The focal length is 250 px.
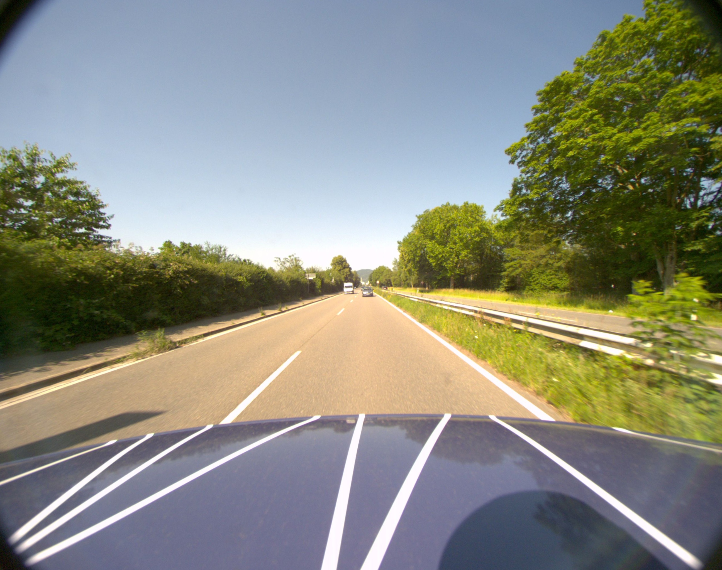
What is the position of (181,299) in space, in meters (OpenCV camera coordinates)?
(-7.95, 0.51, 11.15)

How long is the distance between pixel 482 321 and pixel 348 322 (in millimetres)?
6150

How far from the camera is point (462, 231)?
41002 millimetres

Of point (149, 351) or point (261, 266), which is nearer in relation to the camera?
point (149, 351)

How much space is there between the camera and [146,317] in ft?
30.2

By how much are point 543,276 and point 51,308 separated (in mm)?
44846

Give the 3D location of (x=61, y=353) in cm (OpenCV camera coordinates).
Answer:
(-777, 169, 655)

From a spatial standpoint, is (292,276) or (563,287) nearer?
(292,276)

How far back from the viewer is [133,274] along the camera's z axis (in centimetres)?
904

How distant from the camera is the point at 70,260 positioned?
7511mm

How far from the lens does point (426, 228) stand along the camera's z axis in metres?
47.7

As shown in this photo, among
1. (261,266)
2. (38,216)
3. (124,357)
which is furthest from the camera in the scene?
(261,266)

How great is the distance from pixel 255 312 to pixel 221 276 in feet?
10.9

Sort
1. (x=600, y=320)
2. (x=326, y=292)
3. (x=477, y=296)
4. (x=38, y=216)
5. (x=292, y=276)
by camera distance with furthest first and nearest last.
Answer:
(x=326, y=292) → (x=477, y=296) → (x=292, y=276) → (x=600, y=320) → (x=38, y=216)

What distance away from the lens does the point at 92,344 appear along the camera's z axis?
24.5 feet

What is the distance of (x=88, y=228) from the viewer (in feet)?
33.5

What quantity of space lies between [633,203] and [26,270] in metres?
25.8

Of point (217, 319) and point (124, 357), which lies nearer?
point (124, 357)

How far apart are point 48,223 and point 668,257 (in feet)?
93.6

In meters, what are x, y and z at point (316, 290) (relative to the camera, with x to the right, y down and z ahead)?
(-7.45, 0.43, 41.03)

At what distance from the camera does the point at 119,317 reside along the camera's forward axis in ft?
27.8

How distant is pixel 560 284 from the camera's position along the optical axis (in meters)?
34.3

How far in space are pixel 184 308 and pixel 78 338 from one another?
4001 millimetres
